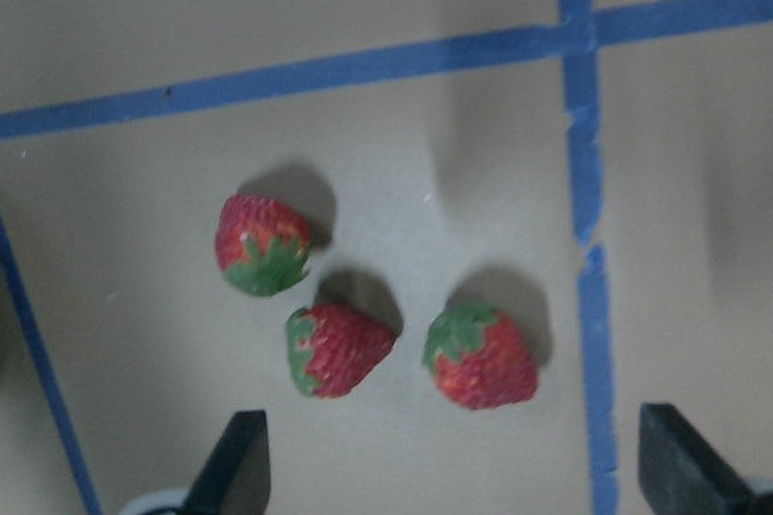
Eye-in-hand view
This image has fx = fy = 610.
sideways offset the small red strawberry located at (262,240) vs gripper
[inches] Answer: 2.2 inches to the left
Self-check: in my camera frame, up or down to aim at the small red strawberry located at (262,240)? Answer: up
what is distance of the small red strawberry located at (262,240) to the camera
[inches] Answer: 7.5 inches
